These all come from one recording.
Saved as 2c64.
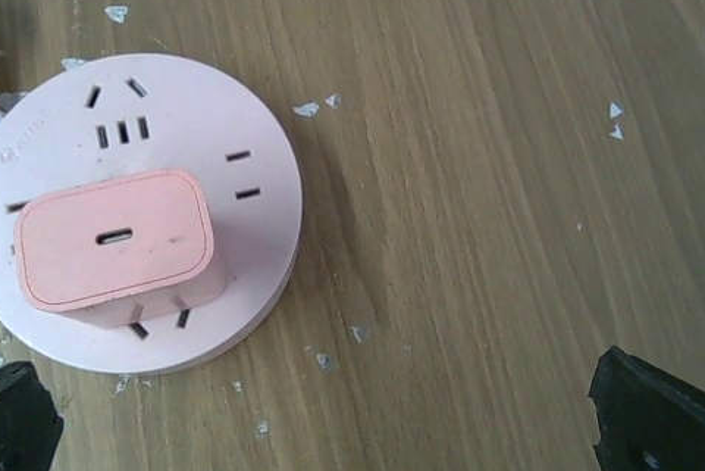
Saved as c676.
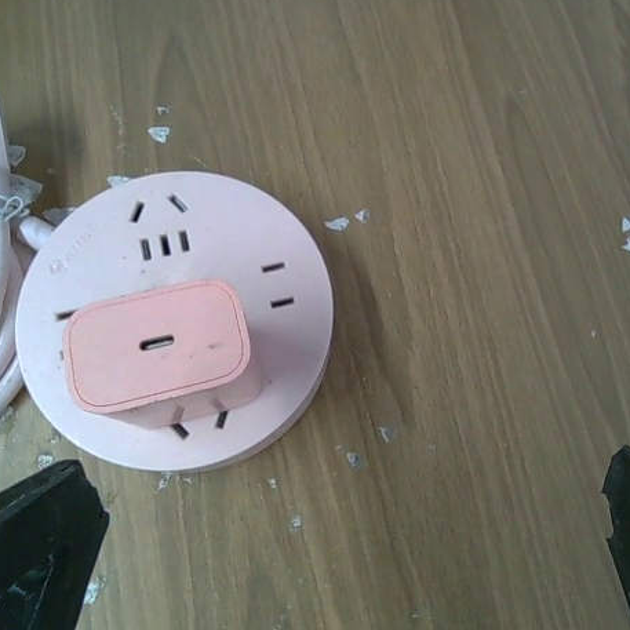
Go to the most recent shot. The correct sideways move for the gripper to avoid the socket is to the right.
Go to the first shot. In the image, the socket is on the left.
